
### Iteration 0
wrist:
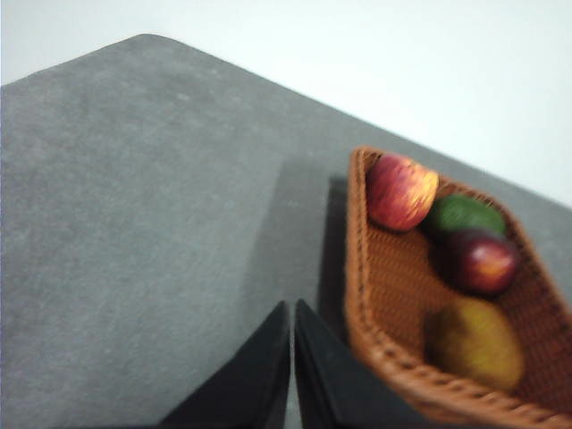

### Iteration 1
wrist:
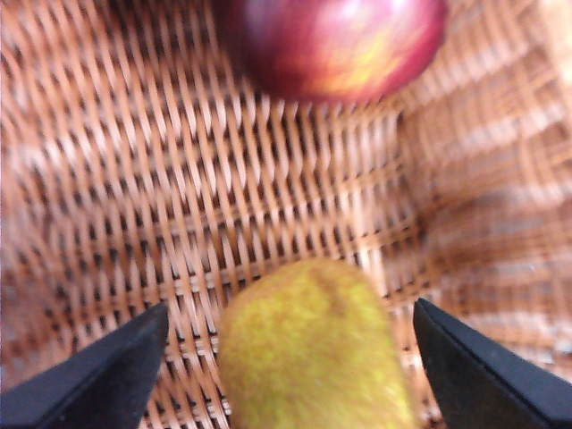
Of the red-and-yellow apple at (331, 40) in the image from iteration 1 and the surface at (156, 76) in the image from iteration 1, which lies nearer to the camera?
Measured from the camera, the closer of the red-and-yellow apple at (331, 40) in the image from iteration 1 and the surface at (156, 76) in the image from iteration 1 is the red-and-yellow apple at (331, 40) in the image from iteration 1.
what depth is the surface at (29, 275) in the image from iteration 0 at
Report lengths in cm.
The surface at (29, 275) in the image from iteration 0 appears at a camera distance of 24 cm.
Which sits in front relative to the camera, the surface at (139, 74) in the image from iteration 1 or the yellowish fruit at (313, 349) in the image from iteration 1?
Of the two, the surface at (139, 74) in the image from iteration 1 and the yellowish fruit at (313, 349) in the image from iteration 1, the one nearest the camera is the yellowish fruit at (313, 349) in the image from iteration 1.
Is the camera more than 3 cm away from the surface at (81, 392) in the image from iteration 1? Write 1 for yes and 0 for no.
1
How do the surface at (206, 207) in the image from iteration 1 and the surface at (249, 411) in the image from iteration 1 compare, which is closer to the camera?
Of the surface at (206, 207) in the image from iteration 1 and the surface at (249, 411) in the image from iteration 1, the shallower in depth is the surface at (249, 411) in the image from iteration 1.
